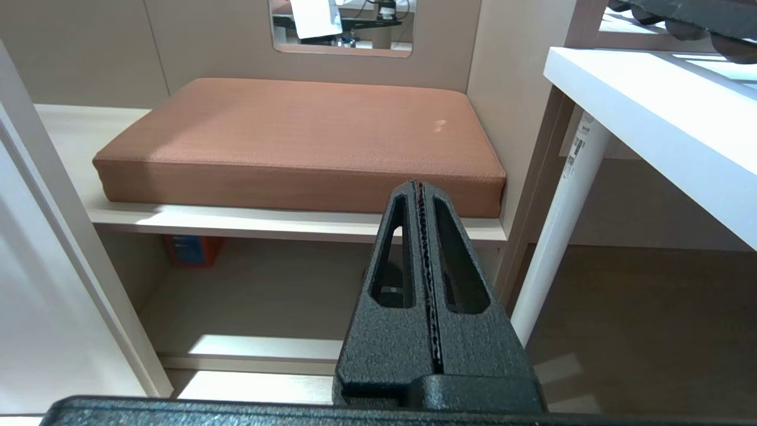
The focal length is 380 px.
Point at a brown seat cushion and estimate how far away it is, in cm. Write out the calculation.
Position in the image: (274, 144)
Edges: (116, 137), (494, 153)
Apparent size = √((494 - 116)² + (153 - 137)²) = 378 px
True size ≈ 64.2 cm
Depth = focal length · true size / apparent size = 380 · 64.2 / 378 = 64.5 cm
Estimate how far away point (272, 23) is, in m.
0.87
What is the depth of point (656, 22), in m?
0.48
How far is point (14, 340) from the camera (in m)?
0.61
